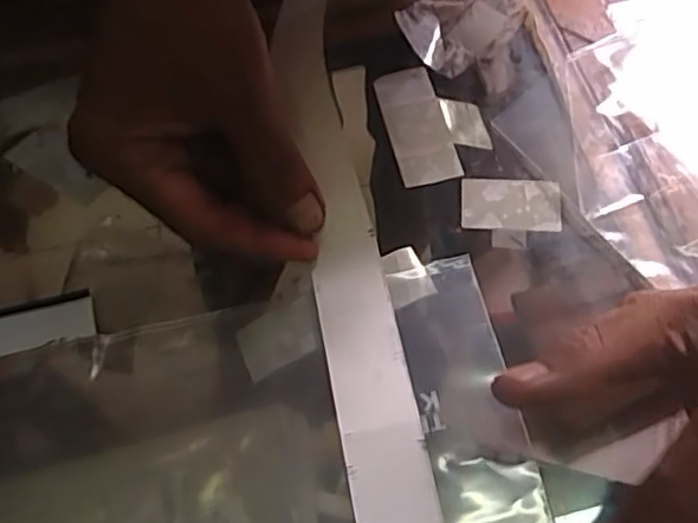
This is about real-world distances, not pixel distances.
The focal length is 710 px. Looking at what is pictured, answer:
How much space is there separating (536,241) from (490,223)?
0.021 m

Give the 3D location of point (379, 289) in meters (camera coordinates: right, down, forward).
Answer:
(0.012, 0.011, 0.282)

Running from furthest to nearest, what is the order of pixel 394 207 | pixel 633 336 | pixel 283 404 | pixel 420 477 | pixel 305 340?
pixel 283 404
pixel 394 207
pixel 305 340
pixel 420 477
pixel 633 336

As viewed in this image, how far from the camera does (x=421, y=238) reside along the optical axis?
298mm

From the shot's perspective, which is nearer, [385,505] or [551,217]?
[385,505]

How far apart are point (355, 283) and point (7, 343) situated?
0.453 ft

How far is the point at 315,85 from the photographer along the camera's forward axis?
11.75 inches

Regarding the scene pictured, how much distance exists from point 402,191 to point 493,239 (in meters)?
0.046

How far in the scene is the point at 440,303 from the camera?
0.279m

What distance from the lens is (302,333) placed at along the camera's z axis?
0.910 ft

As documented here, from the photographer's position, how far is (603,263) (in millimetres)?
279

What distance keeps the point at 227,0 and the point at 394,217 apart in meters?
0.107

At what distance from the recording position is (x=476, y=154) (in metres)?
0.317

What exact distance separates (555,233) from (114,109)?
0.581 feet

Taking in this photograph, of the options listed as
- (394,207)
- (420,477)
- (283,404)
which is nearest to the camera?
(420,477)

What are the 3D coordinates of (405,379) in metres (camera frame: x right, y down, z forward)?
(0.021, 0.044, 0.261)

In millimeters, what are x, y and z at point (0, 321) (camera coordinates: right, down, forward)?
(-138, 24, 290)

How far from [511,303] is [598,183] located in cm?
7.1

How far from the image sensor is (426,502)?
23.8 centimetres

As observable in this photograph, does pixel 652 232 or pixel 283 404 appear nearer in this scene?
pixel 652 232

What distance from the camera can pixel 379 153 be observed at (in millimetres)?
321

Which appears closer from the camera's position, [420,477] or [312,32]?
[420,477]

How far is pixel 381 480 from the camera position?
241 millimetres
